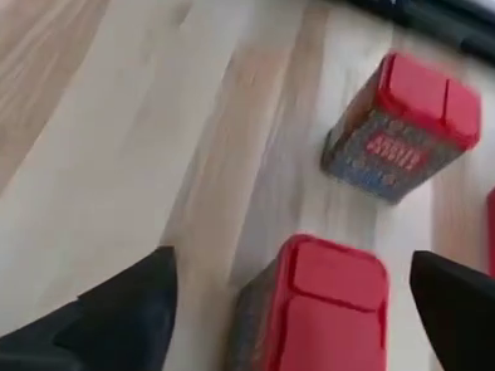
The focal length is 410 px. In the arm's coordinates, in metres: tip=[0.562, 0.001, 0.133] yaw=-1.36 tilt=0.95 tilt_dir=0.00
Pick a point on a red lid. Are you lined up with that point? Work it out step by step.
Red lid: at (326, 332)
Going straight down, the gripper lands at: (207, 360)
Error right in the picture ≈ 0.029 m
Error up in the picture ≈ -0.003 m
Picture right, in the arm's axes = (cos(yaw), sin(yaw)) = (cos(-1.36), sin(-1.36)) = (0.209, -0.978)
Picture up, in the arm's axes = (-sin(yaw), cos(yaw)) = (0.978, 0.209)
Move = error right × picture right + error up × picture up = 0.029 × (0.209, -0.978) + (-0.003) × (0.978, 0.209) = (0.003, -0.029) m
New position = tip + move = (0.562, 0.001) + (0.003, -0.029) = (0.565, -0.028) m
Distance to move = √(0.003² + (-0.029)²) = 0.029 m
Lined up (within 0.02 m)? 0.029 ≥ 0.02, so no
